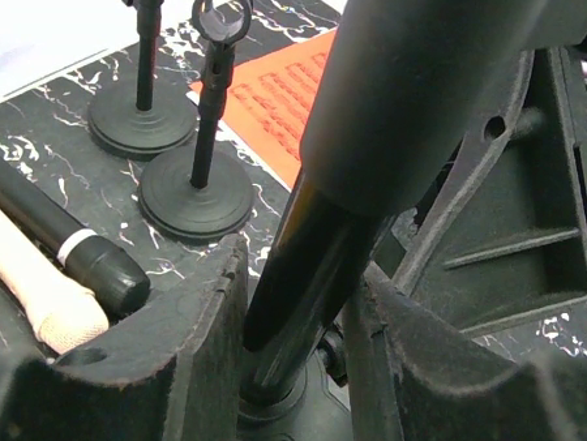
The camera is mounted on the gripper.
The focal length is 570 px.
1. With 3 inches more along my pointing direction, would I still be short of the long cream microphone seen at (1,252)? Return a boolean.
True
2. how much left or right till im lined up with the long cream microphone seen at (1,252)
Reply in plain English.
Best guess: 9.2 inches left.
